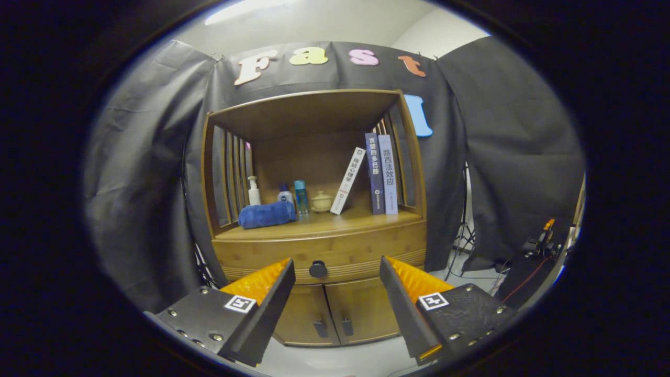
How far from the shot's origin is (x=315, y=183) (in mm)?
718

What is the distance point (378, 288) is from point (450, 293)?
14.83 inches

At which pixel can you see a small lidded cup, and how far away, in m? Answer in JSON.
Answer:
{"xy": [321, 202], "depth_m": 0.606}

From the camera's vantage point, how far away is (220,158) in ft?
2.200

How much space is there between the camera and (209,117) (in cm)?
32.6

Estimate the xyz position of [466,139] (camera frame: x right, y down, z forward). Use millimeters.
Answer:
(836, -428, 842)

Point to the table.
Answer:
(335, 222)

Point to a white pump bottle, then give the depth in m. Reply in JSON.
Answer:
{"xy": [254, 191], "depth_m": 0.595}

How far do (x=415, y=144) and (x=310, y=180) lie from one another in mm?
467

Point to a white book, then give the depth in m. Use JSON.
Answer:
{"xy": [348, 180], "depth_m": 0.544}

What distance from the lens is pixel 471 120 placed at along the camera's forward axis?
2.570 feet

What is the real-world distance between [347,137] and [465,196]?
86.6 centimetres

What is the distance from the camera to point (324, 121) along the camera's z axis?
1.870 feet

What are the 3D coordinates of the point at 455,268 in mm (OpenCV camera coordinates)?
(930, 673, 1014)

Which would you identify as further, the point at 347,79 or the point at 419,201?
the point at 347,79

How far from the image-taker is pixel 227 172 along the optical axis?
1.612 ft

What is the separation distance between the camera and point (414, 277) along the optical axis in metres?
0.101

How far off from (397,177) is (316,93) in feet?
1.192

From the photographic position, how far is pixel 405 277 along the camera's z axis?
104mm

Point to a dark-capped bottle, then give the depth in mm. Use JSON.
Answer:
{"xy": [285, 193], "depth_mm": 644}

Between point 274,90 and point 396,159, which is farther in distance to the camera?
point 274,90

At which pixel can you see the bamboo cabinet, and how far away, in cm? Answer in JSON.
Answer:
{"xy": [319, 246], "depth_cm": 35.1}

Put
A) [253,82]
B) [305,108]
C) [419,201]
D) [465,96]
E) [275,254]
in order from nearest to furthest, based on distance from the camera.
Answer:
[275,254]
[419,201]
[305,108]
[253,82]
[465,96]
